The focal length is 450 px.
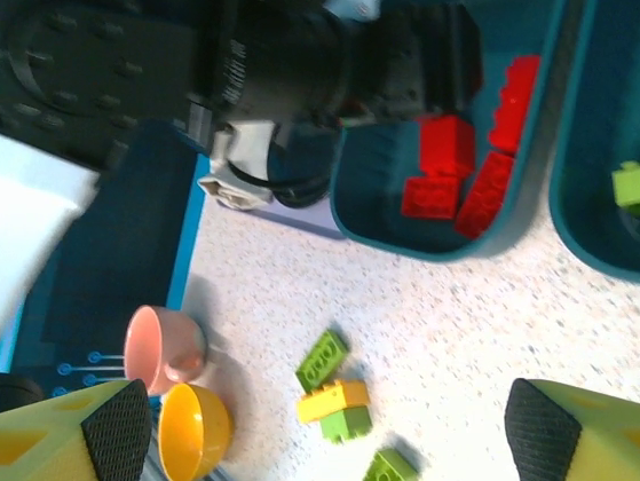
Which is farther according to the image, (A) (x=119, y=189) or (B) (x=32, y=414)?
(A) (x=119, y=189)

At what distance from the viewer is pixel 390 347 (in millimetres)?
393

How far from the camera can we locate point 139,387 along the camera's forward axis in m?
0.09

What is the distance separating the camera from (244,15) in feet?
0.58

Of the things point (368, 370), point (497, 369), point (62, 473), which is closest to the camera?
point (62, 473)

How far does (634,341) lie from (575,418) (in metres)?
0.24

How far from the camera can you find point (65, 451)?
66 millimetres

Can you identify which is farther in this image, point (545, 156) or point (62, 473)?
point (545, 156)

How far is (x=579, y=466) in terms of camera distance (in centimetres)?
6.8

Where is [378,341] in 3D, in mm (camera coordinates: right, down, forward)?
(53, 91, 404)

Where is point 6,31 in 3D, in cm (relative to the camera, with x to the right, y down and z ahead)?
(-9.7, -6.4, 13.6)

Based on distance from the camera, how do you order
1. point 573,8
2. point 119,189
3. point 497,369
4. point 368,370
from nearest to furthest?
point 573,8 < point 497,369 < point 368,370 < point 119,189

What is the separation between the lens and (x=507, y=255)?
0.33 m

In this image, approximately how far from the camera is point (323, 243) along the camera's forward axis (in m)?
0.48

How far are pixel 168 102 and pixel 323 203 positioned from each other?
1.049 ft

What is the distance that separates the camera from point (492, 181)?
32.0 cm

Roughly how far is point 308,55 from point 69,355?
0.65m

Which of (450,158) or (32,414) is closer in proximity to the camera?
(32,414)

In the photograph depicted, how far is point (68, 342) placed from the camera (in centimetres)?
66.8

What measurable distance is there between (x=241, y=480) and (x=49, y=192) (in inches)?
17.95

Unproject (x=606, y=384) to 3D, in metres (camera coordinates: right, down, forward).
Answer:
(0.175, 0.088, 0.271)

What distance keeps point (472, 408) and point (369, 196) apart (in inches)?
7.48

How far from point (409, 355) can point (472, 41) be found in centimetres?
24.4
